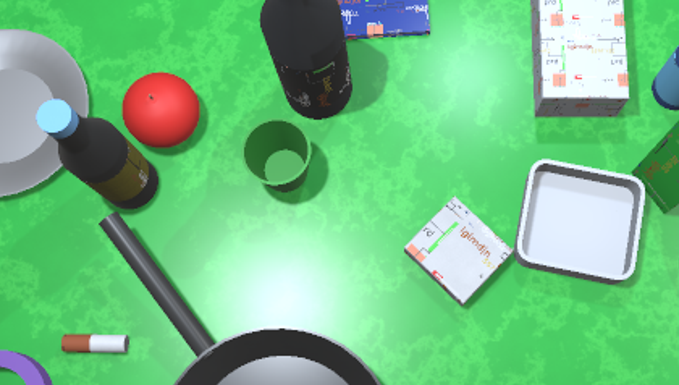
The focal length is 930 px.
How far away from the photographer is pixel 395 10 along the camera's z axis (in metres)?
1.043

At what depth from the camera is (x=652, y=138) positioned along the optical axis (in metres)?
0.999

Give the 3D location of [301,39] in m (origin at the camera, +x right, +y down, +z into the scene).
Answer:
(-0.034, -0.138, 0.833)

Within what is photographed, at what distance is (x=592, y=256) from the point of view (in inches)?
38.18

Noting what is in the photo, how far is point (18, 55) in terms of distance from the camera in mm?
1061

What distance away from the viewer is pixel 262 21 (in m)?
0.852

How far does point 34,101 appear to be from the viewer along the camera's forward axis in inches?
41.46

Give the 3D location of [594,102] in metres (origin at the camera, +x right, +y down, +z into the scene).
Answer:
(0.269, -0.095, 0.961)

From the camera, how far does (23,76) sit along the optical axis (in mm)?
1061

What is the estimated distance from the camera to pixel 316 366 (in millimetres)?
962

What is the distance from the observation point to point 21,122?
1.048 m
